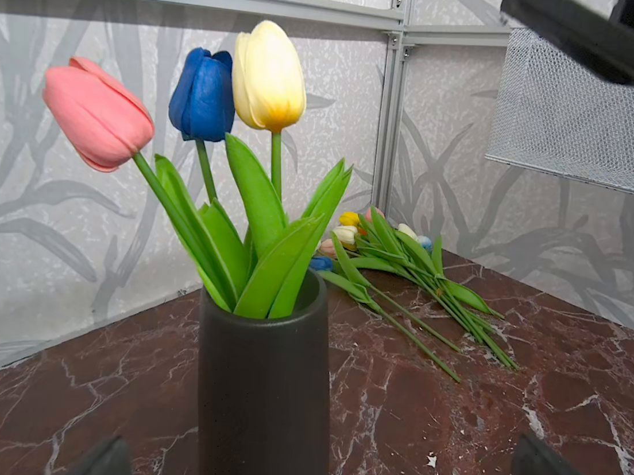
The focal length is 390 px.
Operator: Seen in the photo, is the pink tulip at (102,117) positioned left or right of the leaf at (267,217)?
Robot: Left
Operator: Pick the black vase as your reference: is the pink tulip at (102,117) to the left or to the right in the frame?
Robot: Left
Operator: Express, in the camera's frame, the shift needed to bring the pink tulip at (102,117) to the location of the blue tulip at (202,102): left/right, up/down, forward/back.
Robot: Right: 3.7 cm / up: 1.3 cm / forward: 2.2 cm
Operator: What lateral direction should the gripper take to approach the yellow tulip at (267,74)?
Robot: Left
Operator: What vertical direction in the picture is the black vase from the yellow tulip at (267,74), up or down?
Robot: Down
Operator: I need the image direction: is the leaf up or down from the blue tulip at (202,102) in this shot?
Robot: Down
